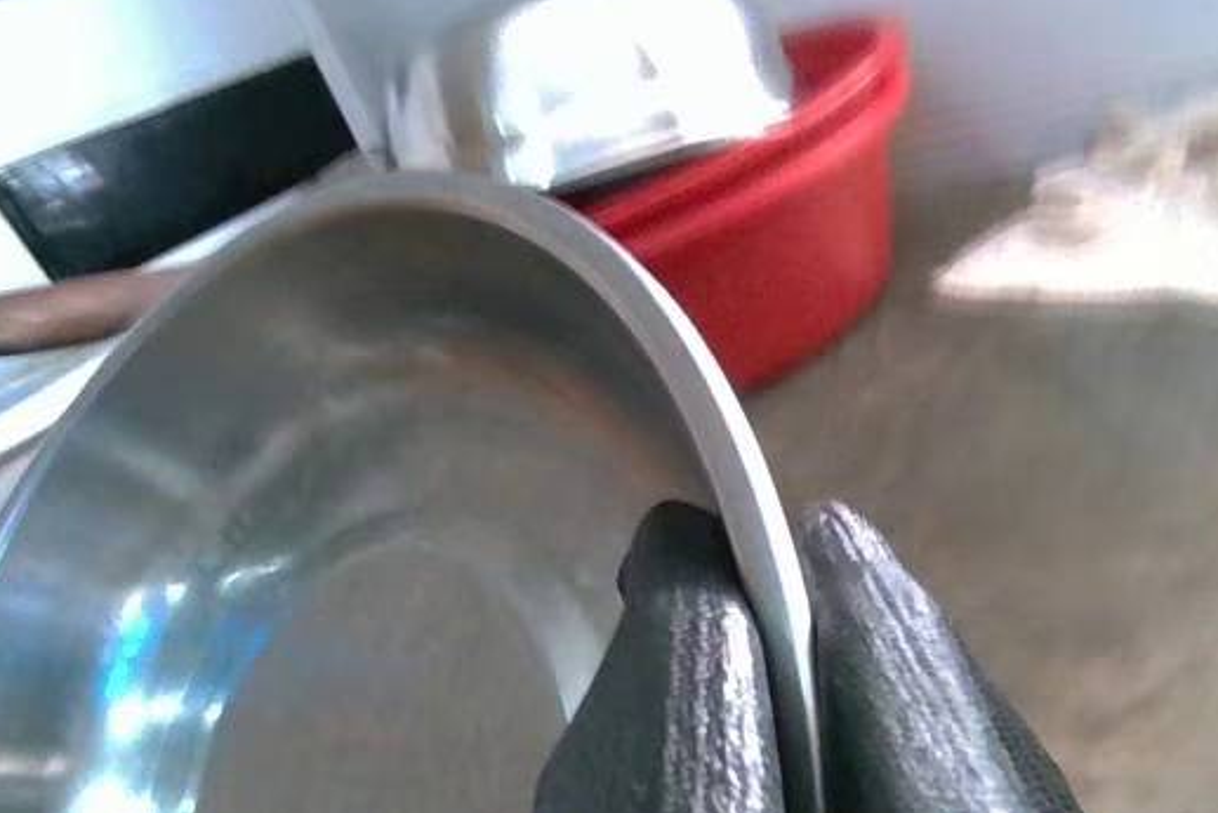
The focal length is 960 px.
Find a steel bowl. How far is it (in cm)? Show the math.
Pixel: (599, 78)
Edge pixels: (390, 142), (773, 25)
Size in the image = sqrt((773 - 390)^2 + (142 - 25)^2) = 400 px
Physical size: about 17.7 cm
Depth = focal length * physical size / size in the image = 960 * 17.7 / 400 = 42.5 cm
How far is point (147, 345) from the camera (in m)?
0.158
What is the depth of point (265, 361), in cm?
16.0
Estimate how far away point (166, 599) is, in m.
0.179
